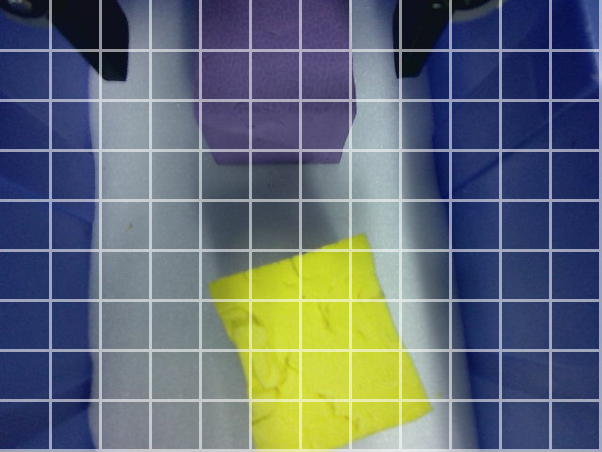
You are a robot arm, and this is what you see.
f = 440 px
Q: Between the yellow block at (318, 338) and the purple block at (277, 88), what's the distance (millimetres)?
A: 88 mm
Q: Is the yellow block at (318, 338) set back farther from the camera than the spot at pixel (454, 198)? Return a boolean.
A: false
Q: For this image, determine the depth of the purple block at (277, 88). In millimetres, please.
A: 157 mm
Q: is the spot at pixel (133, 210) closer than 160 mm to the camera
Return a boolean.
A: false
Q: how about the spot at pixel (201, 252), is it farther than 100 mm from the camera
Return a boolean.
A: true
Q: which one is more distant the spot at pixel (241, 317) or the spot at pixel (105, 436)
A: the spot at pixel (105, 436)
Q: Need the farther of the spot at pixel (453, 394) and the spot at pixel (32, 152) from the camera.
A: the spot at pixel (453, 394)
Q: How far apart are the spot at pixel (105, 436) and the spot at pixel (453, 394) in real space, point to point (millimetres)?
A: 154 mm
